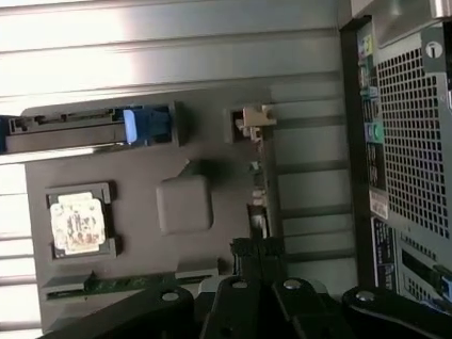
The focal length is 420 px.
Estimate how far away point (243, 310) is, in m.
0.092
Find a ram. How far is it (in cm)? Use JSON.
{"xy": [103, 286], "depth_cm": 35.0}
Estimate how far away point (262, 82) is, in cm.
37.6
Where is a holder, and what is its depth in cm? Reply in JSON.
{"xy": [186, 205], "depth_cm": 22.8}
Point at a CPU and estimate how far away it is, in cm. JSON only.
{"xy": [79, 223], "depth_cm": 34.9}
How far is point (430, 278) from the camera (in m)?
0.298
